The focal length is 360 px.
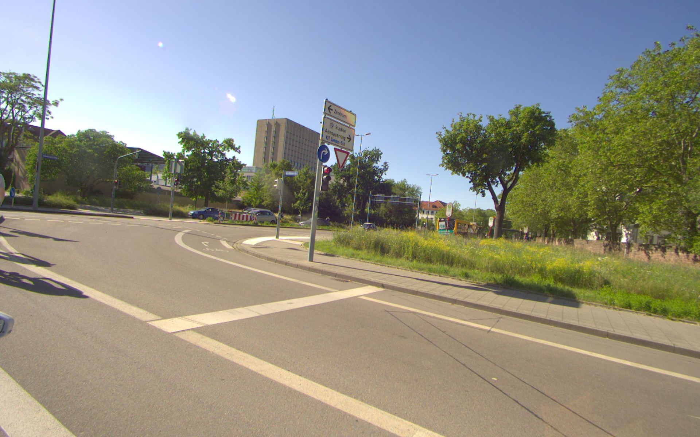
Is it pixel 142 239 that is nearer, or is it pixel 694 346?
pixel 694 346

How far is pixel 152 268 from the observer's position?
27.0ft

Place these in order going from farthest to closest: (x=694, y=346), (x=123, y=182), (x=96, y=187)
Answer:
(x=96, y=187)
(x=123, y=182)
(x=694, y=346)

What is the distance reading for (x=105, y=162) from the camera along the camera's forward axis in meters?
38.4

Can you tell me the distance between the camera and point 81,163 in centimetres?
3757

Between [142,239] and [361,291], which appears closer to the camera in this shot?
[361,291]

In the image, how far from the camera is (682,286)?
413 inches

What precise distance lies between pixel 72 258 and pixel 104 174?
3597cm

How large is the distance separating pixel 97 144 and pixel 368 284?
136 feet

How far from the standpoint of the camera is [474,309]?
326 inches

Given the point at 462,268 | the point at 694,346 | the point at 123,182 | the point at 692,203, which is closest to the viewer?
the point at 694,346

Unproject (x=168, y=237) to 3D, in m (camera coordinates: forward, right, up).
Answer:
(14.98, -7.60, -0.38)

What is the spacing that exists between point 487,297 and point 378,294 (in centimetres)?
294

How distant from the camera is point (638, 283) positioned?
1067 cm

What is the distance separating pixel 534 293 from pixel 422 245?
4768 mm

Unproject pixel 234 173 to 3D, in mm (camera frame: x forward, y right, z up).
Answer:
(54018, -17549, 7846)

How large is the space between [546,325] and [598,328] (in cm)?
97

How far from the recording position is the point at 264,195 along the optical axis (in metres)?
73.6

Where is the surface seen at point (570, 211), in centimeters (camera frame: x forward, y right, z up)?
(4729, 2869, 215)

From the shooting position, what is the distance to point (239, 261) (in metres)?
11.3

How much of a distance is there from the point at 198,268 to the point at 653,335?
10.1 meters

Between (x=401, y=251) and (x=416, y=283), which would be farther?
(x=401, y=251)

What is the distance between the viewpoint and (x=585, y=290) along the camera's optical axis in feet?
35.6
